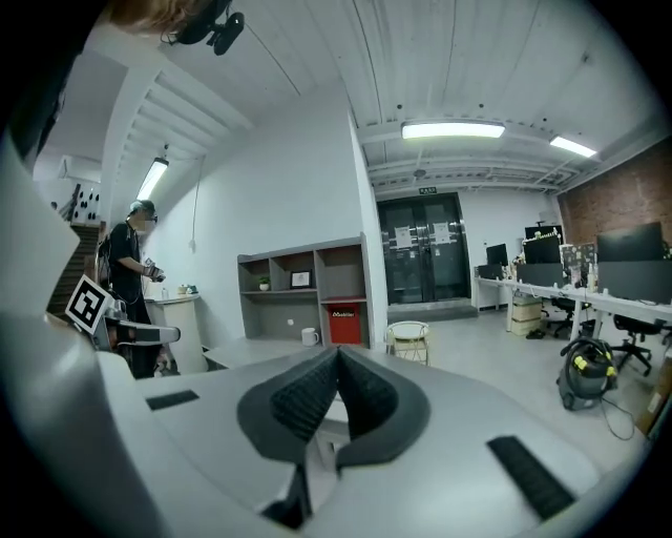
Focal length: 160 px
Operator: How much distance separates the camera from the spot at 326,156?
Robot: 97.4 centimetres from the camera.
Operator: How far away does the spot at 434,184 sit from the point where this was shot?
Robot: I'd estimate 274.8 centimetres.
Operator: Which lies at the greater depth: the spot at 412,256 or the spot at 295,298?
Robot: The spot at 412,256 is the farther one.
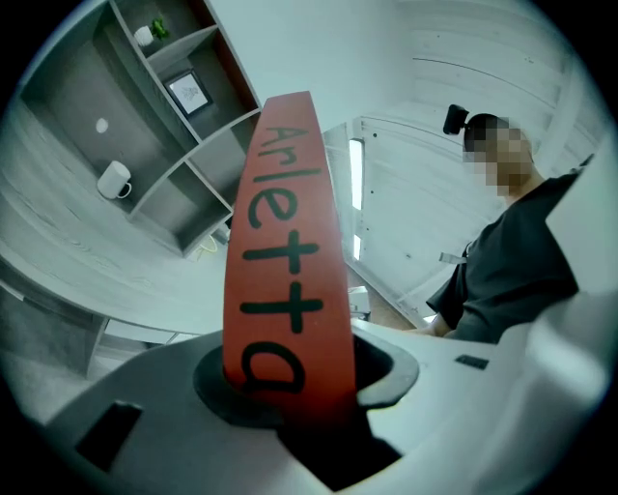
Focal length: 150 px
Operator: How much distance separates the camera from the spot at 360,308?
Robot: 21.6 centimetres from the camera.
Operator: How far away does the spot at 301,288 sit from the point where this was shot?
Robot: I'd estimate 6.0 centimetres.
Operator: Which lies at the greater depth: the spot at 357,143 or the spot at 276,225?
Robot: The spot at 357,143 is the farther one.
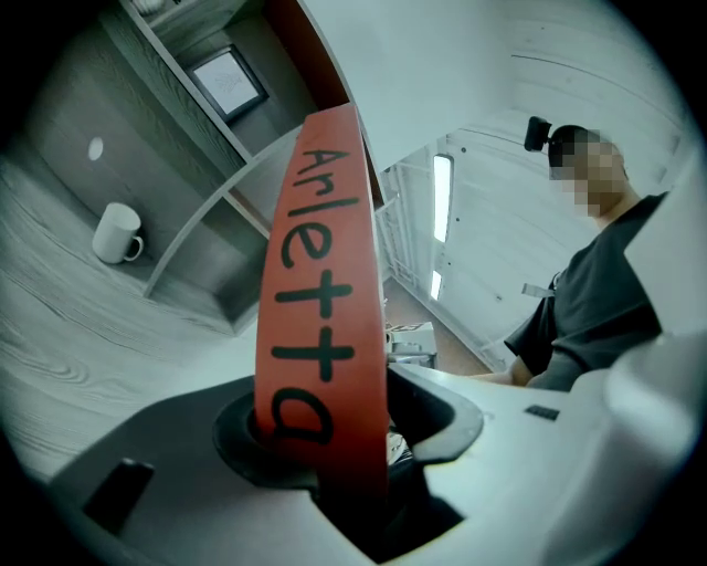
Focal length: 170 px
Operator: How much distance separates the camera from the spot at 466,307?
Robot: 351.0 centimetres from the camera.
Operator: How far away does the spot at 410,197 sit from the point where this was shot?
Robot: I'd estimate 262.3 centimetres.
Operator: Which lies at the greater depth: the spot at 378,145 or the spot at 428,252?
Robot: The spot at 428,252 is the farther one.
